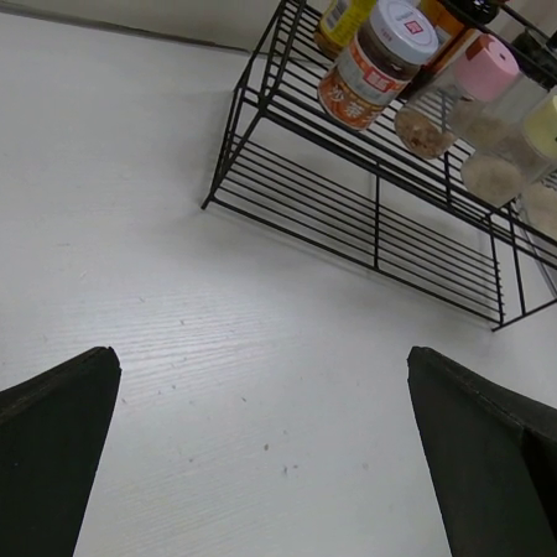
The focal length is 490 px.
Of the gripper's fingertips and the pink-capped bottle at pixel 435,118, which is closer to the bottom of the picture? The gripper's fingertips.
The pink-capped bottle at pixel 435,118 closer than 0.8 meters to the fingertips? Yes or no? Yes.
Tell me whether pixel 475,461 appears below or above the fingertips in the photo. Below.
